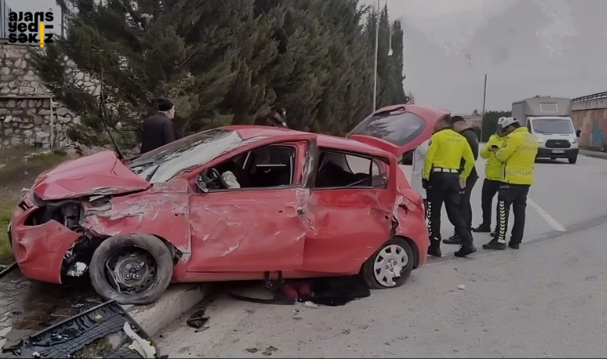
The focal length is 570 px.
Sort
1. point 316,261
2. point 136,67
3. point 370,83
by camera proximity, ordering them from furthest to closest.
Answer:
point 370,83
point 136,67
point 316,261

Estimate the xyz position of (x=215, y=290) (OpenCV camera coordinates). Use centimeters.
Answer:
(-85, 108, 547)

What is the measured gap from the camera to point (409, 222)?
18.9ft

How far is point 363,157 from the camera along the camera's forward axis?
5.70 meters

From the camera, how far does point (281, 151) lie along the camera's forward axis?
5.46 meters

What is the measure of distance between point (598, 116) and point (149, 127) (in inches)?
1414

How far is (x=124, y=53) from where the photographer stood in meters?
10.1

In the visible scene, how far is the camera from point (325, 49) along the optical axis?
17.1 metres

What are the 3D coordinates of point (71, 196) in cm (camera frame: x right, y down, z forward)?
(-187, 14, 456)

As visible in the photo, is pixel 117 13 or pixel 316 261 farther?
pixel 117 13

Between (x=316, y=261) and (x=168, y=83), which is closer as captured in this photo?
(x=316, y=261)

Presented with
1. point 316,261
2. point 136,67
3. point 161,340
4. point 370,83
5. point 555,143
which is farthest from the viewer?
point 370,83

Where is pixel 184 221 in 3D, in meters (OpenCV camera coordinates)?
(-1.00, 0.35, 4.75)

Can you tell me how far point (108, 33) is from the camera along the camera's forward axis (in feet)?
34.0

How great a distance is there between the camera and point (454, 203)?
6.90 meters

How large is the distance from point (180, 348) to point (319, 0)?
1568 centimetres

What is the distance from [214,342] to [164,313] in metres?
0.57

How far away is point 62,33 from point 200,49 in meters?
2.50

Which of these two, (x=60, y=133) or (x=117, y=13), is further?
(x=60, y=133)

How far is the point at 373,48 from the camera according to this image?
30938mm

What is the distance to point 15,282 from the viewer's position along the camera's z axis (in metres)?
5.34

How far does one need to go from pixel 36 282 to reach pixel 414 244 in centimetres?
369

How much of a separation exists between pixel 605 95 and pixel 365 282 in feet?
119
